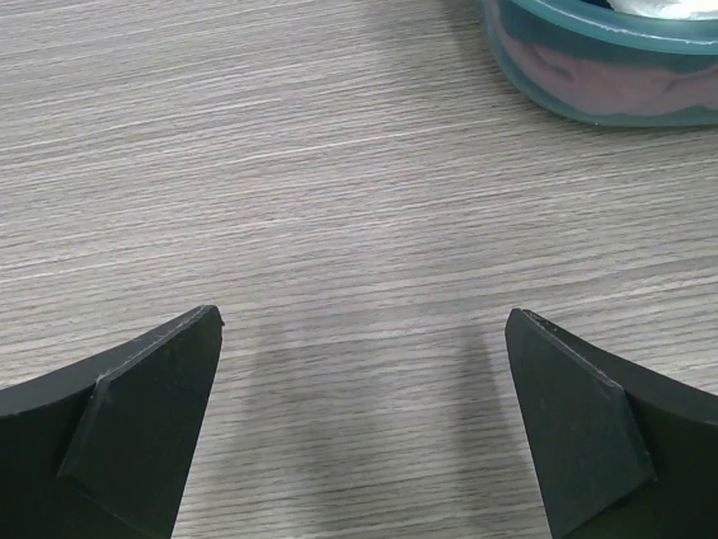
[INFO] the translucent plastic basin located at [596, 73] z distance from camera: 16.6 cm
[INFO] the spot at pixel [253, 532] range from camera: 16.5 cm
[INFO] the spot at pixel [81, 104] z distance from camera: 25.0 cm
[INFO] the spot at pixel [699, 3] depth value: 13.4 cm
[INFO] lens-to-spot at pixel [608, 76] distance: 16.5 cm
